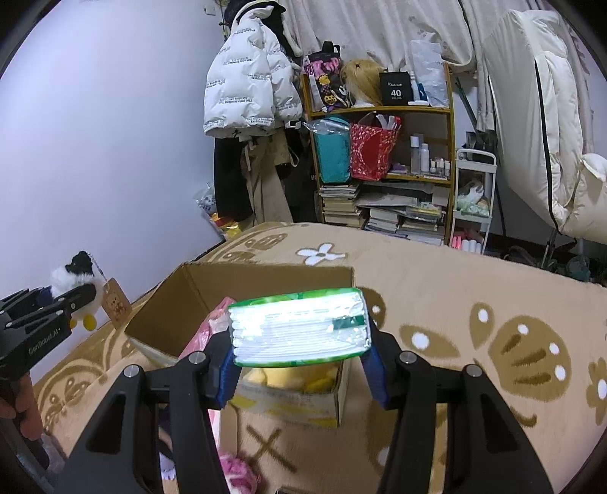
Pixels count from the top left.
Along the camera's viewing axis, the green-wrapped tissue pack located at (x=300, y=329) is 3.4 inches out.
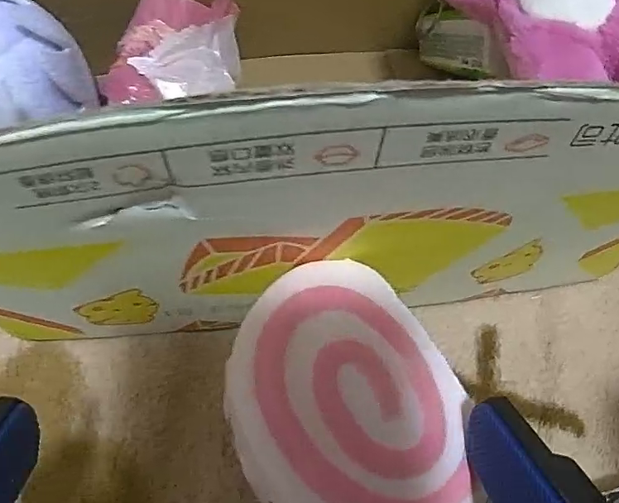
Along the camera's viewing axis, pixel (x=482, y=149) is 4.1 inches out.
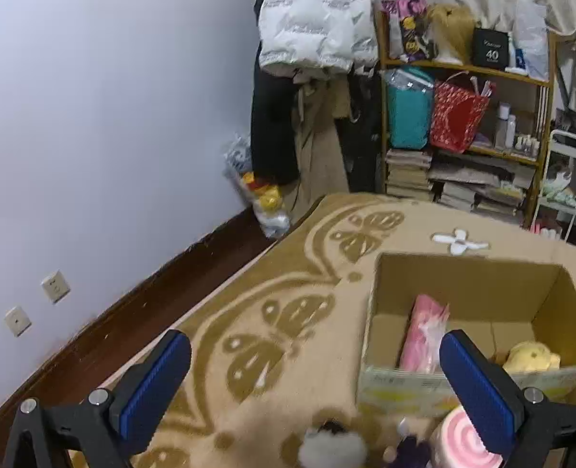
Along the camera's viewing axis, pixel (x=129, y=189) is 37.8 inches out.
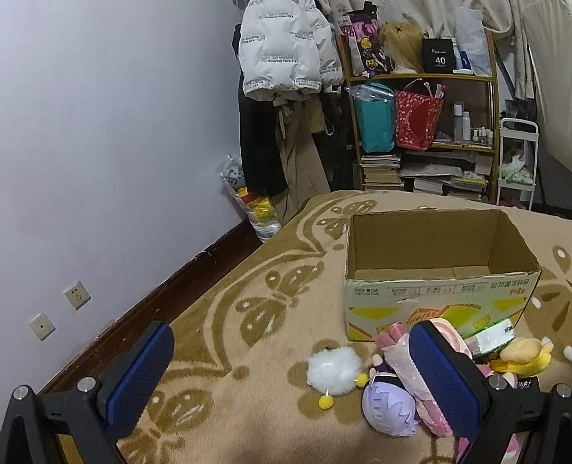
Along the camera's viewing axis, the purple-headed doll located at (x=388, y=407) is 7.9 inches out.
